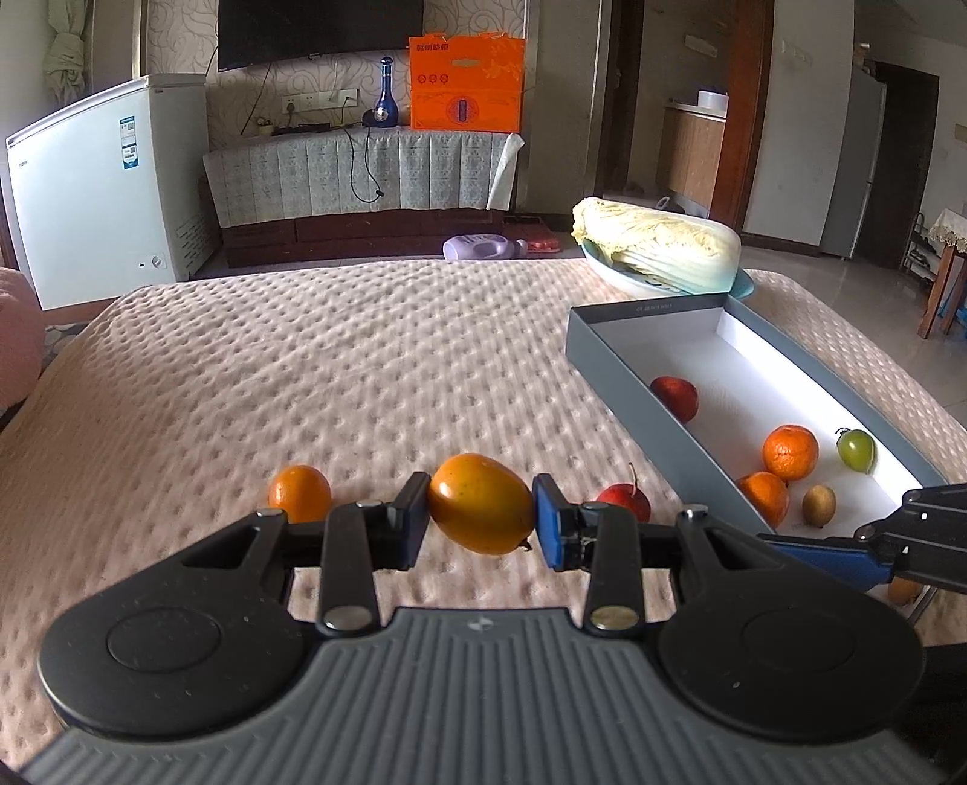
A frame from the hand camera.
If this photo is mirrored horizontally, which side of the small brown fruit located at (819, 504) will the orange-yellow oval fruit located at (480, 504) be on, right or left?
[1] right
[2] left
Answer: 1
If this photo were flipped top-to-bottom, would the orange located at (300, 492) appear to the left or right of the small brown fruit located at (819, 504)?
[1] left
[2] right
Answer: 1
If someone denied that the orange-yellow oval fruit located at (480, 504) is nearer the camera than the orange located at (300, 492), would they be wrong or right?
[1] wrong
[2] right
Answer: 1
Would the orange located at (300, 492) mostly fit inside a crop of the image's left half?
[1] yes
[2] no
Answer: 1
